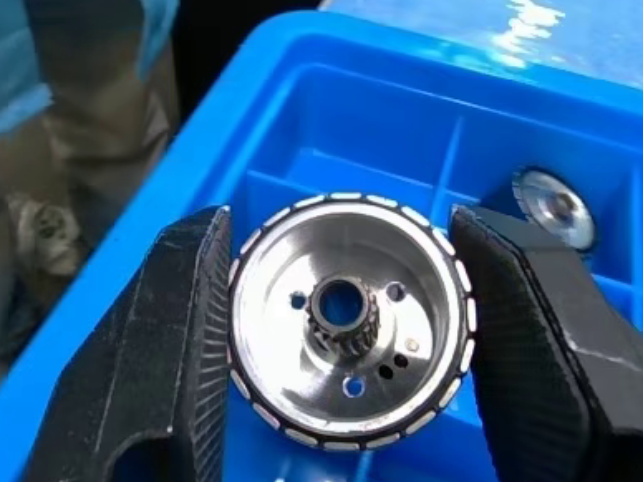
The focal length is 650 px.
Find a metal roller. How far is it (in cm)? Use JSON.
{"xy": [352, 315], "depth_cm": 9.0}
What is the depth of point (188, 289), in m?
0.076
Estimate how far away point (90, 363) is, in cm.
6.7
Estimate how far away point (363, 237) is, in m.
0.093
